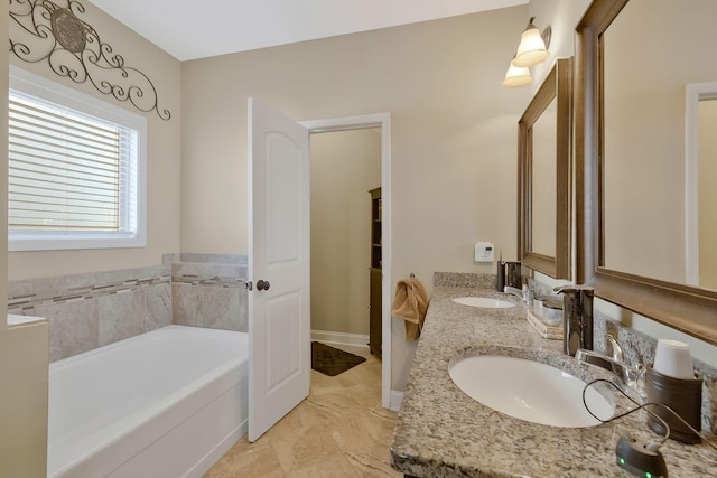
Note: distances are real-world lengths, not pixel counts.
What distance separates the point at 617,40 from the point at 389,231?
4.86ft

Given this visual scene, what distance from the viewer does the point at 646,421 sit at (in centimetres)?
55

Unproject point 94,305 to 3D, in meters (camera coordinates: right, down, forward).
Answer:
(-1.66, 0.42, 1.99)

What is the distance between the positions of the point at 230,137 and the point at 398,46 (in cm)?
143

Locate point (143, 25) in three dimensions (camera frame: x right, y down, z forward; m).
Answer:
(-1.48, -1.47, 2.17)

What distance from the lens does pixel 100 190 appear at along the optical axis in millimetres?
2074

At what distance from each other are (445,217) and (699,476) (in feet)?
5.64

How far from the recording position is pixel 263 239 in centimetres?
187

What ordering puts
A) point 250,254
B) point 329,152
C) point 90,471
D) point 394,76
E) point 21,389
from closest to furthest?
point 21,389
point 90,471
point 250,254
point 394,76
point 329,152

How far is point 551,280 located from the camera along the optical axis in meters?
1.42

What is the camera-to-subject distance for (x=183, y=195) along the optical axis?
2.62 metres

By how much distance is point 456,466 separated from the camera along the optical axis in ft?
1.50

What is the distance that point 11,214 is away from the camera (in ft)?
5.29

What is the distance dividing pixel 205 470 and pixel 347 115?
88.9 inches

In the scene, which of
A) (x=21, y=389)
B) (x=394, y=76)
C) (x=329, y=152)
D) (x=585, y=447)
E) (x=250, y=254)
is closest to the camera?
(x=585, y=447)

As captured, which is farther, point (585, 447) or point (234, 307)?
point (234, 307)

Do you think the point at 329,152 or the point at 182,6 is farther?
the point at 329,152

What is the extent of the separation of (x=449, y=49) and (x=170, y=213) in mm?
2400

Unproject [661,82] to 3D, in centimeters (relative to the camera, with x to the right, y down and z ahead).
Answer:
(65, -33, 67)

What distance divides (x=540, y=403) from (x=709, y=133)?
2.28 ft

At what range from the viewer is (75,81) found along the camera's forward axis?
6.18 ft

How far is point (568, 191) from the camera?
117 centimetres

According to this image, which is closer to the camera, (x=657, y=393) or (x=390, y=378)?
(x=657, y=393)
